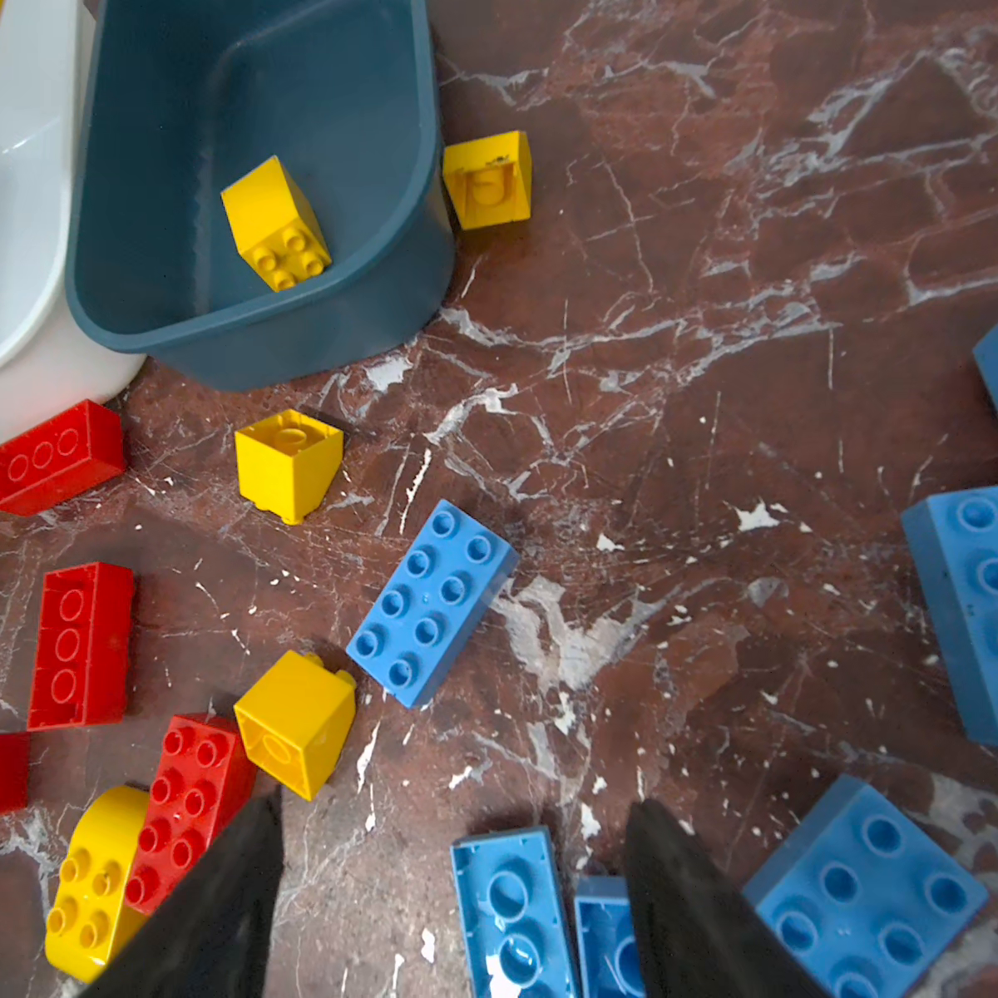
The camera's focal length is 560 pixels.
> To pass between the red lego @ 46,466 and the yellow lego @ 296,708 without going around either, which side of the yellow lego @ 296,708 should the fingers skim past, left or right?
left
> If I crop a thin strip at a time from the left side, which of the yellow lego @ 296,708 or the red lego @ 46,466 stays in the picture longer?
the yellow lego
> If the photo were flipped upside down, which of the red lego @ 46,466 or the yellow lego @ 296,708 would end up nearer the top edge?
the yellow lego
